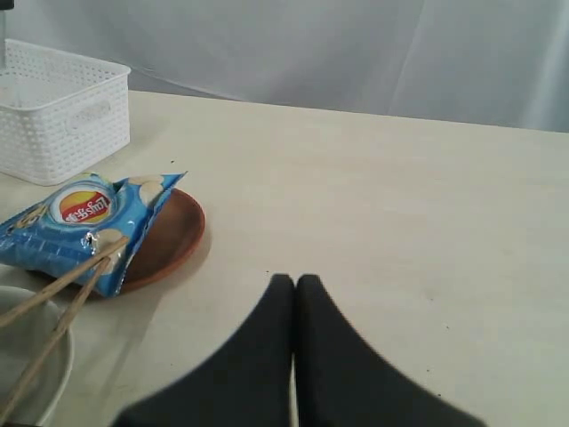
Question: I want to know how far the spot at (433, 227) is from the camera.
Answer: 0.446 m

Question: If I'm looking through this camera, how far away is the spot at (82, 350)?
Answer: 0.308 m

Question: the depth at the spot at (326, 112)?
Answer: 0.668 m

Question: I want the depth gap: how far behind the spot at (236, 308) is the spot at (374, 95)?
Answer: 0.464 m

